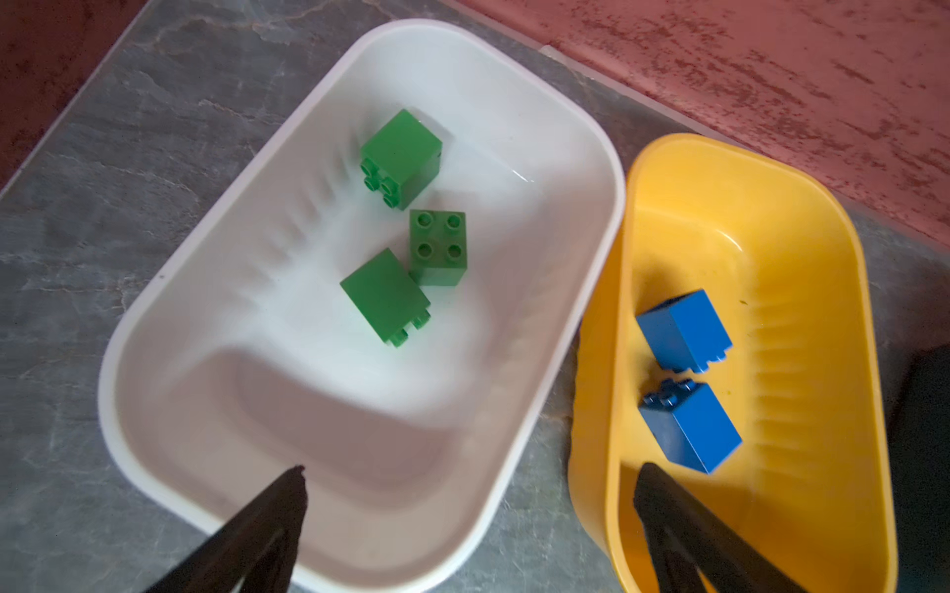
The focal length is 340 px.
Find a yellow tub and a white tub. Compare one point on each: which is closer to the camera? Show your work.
Yellow tub: pixel (734, 225), depth ≈ 25.6 cm
White tub: pixel (252, 379), depth ≈ 18.7 cm
Comparison: 18.7 < 25.6
Answer: white tub
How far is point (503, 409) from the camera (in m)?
0.173
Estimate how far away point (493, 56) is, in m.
0.187
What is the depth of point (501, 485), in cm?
14.1
